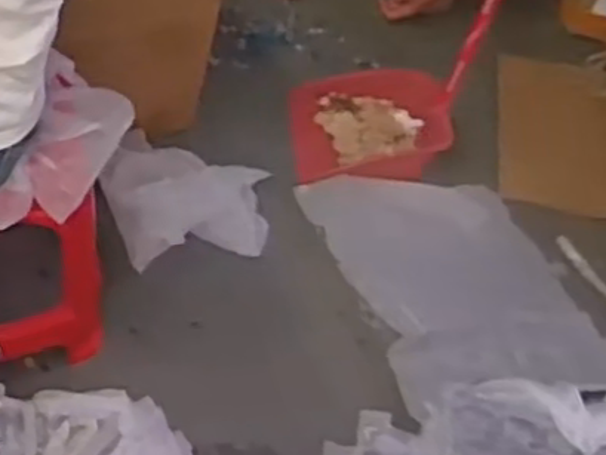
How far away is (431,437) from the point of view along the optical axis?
1314 millimetres

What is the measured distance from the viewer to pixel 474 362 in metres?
1.583

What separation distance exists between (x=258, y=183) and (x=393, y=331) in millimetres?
331

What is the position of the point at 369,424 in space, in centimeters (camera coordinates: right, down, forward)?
(8.8, 27.9, 140.2)

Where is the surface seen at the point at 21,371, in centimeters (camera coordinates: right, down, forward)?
(-41.9, 21.8, 138.6)

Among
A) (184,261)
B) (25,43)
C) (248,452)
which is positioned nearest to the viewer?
(25,43)

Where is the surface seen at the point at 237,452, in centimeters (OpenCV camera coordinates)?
(-9.4, 32.8, 139.4)

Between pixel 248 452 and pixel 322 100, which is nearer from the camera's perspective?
pixel 248 452

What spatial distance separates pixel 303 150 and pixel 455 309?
383mm

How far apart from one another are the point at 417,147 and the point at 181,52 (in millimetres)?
453

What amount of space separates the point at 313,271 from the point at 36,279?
1.513 feet

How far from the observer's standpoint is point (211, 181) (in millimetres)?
1637

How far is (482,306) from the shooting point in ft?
5.543

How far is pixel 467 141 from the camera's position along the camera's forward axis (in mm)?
1877

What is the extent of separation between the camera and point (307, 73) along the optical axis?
1.939m

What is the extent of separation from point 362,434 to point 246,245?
0.390m

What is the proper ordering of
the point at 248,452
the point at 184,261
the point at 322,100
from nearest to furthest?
the point at 248,452 → the point at 184,261 → the point at 322,100

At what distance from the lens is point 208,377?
1482 mm

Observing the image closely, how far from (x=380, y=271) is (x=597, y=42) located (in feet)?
2.683

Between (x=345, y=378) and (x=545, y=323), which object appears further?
(x=545, y=323)

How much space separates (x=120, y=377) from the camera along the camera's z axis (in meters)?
1.456

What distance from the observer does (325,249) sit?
166.4 cm
